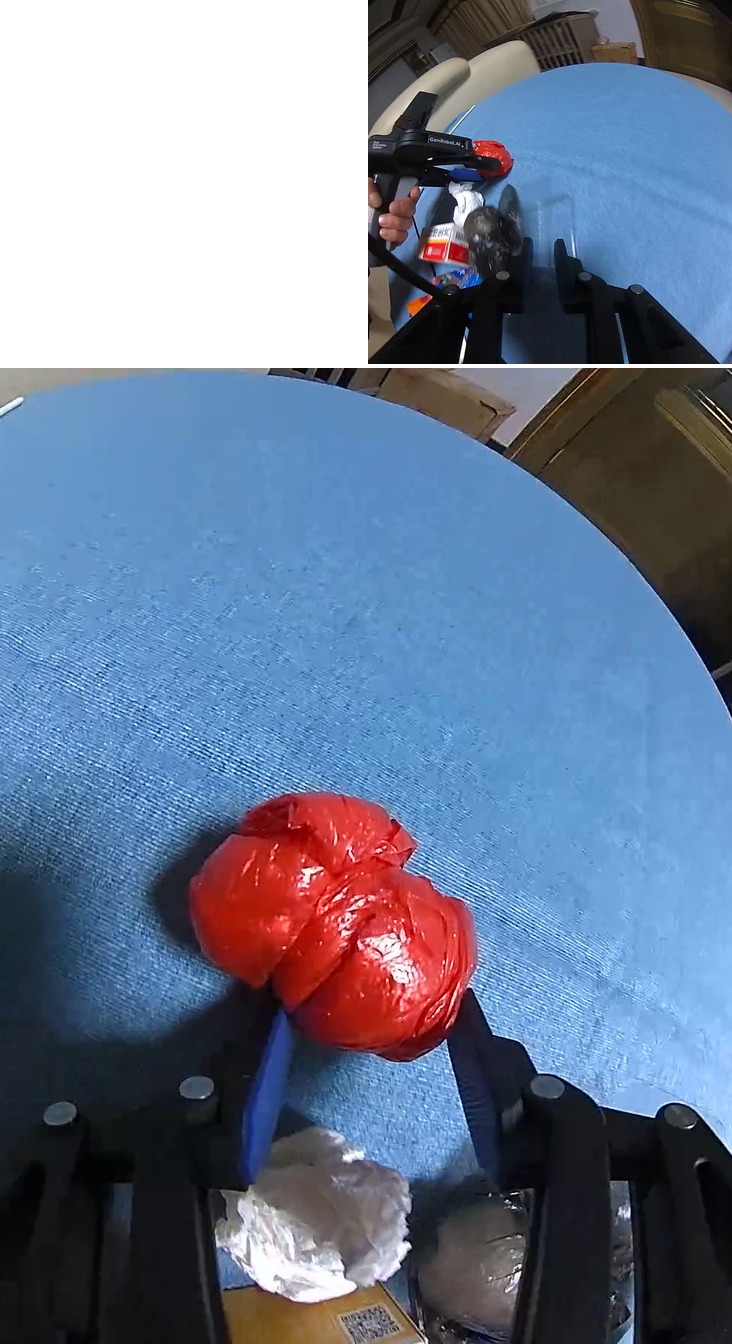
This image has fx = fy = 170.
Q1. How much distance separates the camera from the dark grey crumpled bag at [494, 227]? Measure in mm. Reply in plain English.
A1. Around 149mm.

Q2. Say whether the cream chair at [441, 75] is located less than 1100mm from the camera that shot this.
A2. yes

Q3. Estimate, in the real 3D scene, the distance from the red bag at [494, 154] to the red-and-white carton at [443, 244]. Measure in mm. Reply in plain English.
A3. Estimated: 142mm.

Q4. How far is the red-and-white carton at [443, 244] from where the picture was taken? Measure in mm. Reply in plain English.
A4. The depth is 160mm.

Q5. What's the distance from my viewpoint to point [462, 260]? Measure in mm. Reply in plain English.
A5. 160mm.

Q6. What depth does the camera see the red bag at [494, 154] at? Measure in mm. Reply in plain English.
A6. Close to 240mm.

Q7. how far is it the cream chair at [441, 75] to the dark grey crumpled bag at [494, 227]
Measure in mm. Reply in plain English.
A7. That's roughly 635mm.

